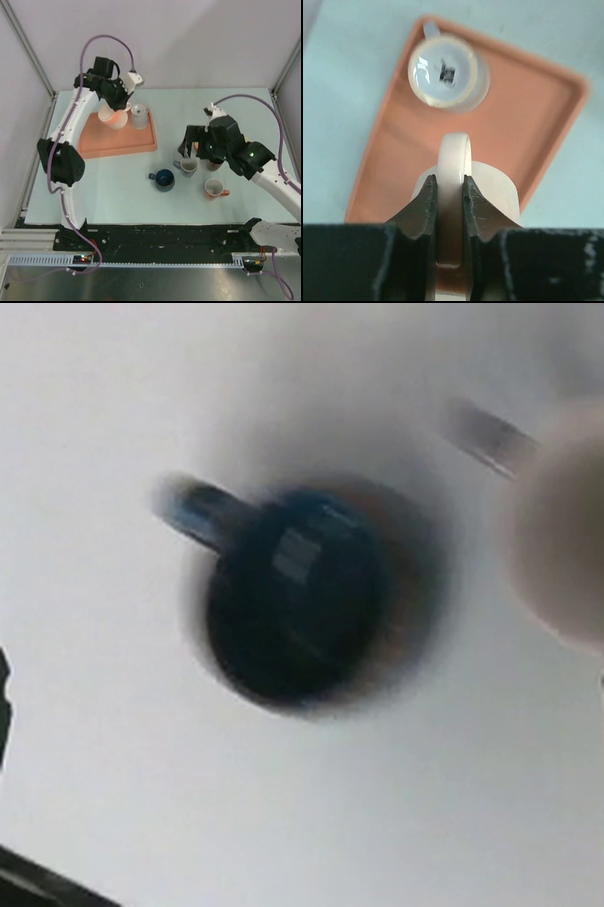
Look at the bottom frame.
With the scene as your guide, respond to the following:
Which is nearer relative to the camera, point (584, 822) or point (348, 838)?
point (584, 822)

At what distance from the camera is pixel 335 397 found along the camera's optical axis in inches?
15.49

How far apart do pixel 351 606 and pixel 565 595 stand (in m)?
0.112

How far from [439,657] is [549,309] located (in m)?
0.129

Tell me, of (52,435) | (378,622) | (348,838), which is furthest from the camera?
(52,435)

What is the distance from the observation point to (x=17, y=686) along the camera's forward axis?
461 mm

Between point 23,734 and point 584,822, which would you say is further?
point 23,734

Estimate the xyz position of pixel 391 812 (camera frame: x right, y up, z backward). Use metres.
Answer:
(0.032, -0.076, -0.396)

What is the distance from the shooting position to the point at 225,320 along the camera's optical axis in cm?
41.1

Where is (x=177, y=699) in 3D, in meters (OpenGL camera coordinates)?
(-0.051, -0.037, -0.428)

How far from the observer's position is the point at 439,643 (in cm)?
38.4

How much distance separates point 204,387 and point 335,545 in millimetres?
89

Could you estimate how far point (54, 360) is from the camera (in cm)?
44.5

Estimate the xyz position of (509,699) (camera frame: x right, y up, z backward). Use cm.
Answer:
(7.3, -3.3, -37.6)

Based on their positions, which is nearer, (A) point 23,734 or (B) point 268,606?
(B) point 268,606

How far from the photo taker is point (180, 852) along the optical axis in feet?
1.420

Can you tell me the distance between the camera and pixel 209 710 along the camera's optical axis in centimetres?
42.3

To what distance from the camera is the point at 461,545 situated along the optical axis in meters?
0.378

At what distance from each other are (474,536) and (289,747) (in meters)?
0.109

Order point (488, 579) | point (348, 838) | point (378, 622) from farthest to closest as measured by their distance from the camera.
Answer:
1. point (348, 838)
2. point (488, 579)
3. point (378, 622)

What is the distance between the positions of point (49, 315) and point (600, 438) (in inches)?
10.27

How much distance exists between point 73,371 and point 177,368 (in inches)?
2.02

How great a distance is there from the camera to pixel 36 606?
45.5 cm
